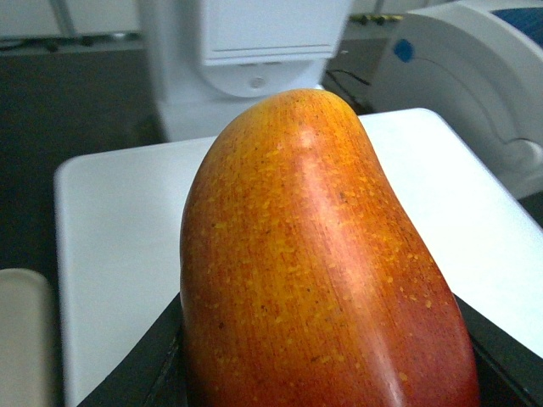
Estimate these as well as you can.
Say how far the dark red mango @ [314, 271] is from pixel [416, 242].
0.025 m
Quick one: the dark red mango @ [314, 271] or pixel [427, 63], which is farther out from the camera?
pixel [427, 63]
From the camera's point of view, is pixel [200, 103] more than 0.2 m away? (yes/no)
yes
Taking 0.037 m as the threshold, is pixel [147, 353] beyond it from the camera? (yes/no)
yes
Is pixel [409, 264] farther from the camera than pixel [92, 326], or is it the other way around?
pixel [92, 326]
From this vantage point, how far off is pixel [25, 300]?
0.242 m
